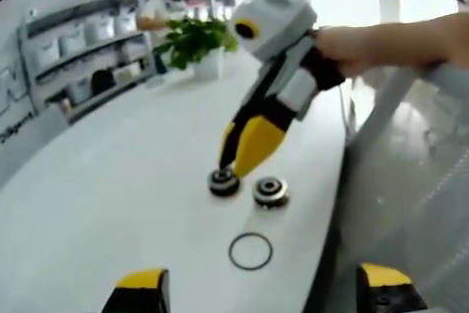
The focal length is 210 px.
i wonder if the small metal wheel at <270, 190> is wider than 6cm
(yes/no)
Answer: No.
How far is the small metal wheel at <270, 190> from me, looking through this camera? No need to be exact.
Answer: 25cm.
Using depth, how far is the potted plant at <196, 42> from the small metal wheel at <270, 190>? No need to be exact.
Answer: 76cm.
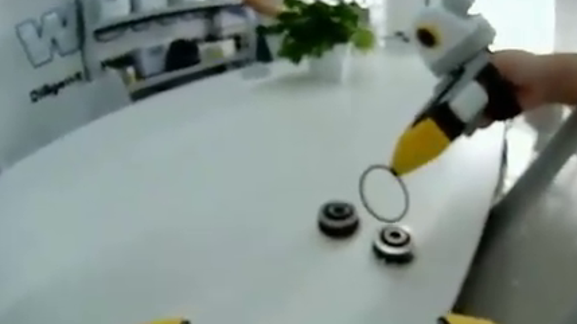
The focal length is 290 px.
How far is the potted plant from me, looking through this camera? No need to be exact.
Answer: 79cm.
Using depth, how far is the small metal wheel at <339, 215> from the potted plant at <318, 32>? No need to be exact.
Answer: 71cm.
